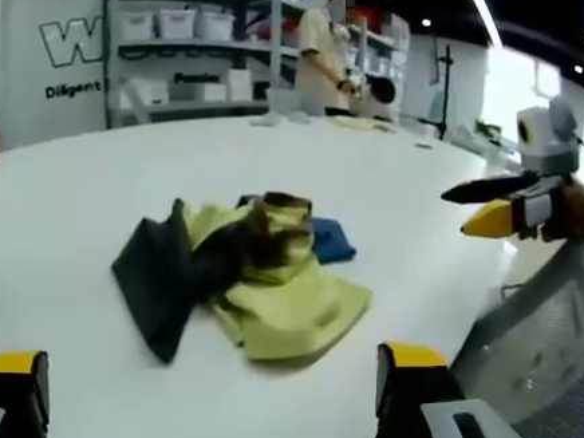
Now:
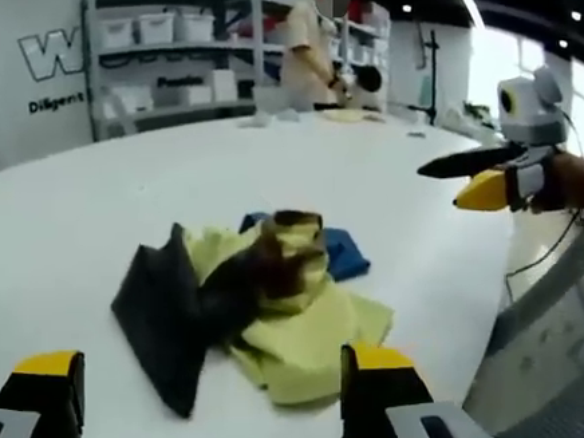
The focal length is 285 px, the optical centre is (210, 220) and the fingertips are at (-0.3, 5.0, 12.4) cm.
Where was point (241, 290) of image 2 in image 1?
[228, 254]
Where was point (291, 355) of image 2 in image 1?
[269, 317]
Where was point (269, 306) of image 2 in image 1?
[254, 275]
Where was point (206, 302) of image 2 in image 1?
[197, 266]
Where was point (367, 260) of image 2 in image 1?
[353, 248]
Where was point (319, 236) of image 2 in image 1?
[307, 219]
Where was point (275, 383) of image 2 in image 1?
[252, 341]
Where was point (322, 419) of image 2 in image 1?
[296, 379]
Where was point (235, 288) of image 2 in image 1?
[223, 256]
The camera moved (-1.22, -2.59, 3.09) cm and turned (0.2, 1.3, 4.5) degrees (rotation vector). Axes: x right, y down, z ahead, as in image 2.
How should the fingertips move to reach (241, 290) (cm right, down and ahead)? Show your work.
In image 1: (228, 254)
Lens distortion: small
Without the rotation = (228, 254) rotated by (-0.2, -1.3, -4.5) degrees = (224, 254)
Shift in y = 254 - 290 = -36 px
Pixels from centre = 254 - 220 = 34 px
Depth = (focal length * move down - pixels from centre * move ahead) / shift = (285 * (-2.59) - 34 * 3.09) / (-36) = (-738.15 - 105.06) / (-36) = -843.21 / (-36) = 23.4 cm
Right of the camera = (x - centre x) * depth / focal length = (241 - 210) * 23.4 / 285 = 2.5 cm
Down from the camera = (y - centre y) * depth / focal length = (290 - 220) * 23.4 / 285 = 5.7 cm
Offset = (right, down, depth) - fingertips = (2.5, 5.7, 23.4) - (-0.3, 5.0, 12.4) = (2.8, 0.7, 11.0) cm
Between the fingers? no
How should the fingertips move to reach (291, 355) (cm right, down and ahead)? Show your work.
In image 1: (269, 317)
Lens distortion: too large to triangulate
Depth ~ 18.7 cm
Right of the camera ~ 5.9 cm
Down from the camera ~ 9.9 cm
Offset = (right, down, depth) - fingertips = (5.9, 9.9, 18.7) - (-0.3, 5.0, 12.4) = (6.2, 4.9, 6.3) cm
Between the fingers? no
